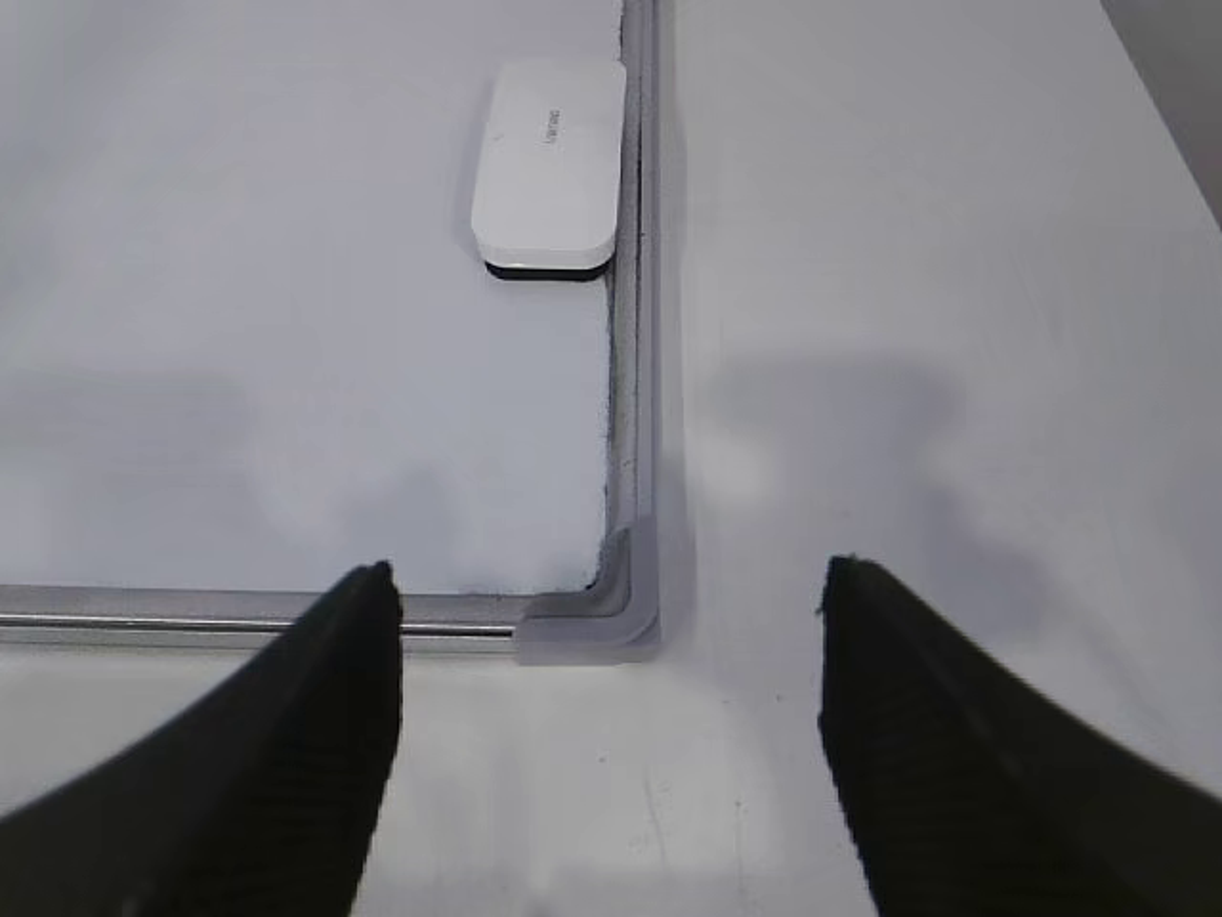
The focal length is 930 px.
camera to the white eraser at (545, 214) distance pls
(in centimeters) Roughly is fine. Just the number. 39
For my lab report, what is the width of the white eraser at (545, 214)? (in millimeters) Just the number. 60
